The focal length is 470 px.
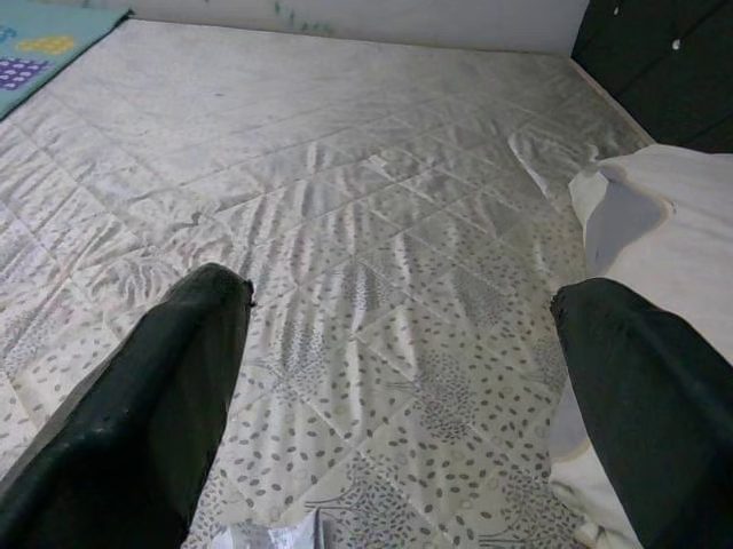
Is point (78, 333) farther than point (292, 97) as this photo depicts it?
No

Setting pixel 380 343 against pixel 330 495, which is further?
pixel 380 343

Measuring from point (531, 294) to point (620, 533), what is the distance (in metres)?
0.292

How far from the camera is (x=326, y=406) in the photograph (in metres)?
0.447

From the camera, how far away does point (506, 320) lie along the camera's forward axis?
0.550m

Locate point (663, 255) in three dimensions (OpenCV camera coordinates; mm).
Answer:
(293, -16, 460)

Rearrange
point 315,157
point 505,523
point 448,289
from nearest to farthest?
1. point 505,523
2. point 448,289
3. point 315,157

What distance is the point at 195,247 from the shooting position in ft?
1.955

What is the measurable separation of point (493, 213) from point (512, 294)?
170 millimetres

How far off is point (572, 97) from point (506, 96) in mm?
156

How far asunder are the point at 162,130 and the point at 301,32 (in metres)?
0.612

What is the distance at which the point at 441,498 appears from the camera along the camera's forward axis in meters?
0.395

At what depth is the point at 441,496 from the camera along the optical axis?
39.6 centimetres

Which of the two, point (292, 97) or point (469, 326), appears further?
point (292, 97)

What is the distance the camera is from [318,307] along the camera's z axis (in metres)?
0.539

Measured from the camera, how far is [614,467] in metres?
0.082

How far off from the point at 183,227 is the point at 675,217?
582 mm

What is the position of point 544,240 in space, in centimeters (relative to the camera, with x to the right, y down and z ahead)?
(25.7, -4.4, 67.3)

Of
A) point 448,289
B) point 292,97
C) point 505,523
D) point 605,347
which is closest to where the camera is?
point 605,347

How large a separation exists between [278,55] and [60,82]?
45.5cm

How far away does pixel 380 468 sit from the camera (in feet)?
1.340

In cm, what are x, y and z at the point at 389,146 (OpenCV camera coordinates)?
(4.3, -21.9, 82.5)

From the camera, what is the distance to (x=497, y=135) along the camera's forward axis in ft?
2.938
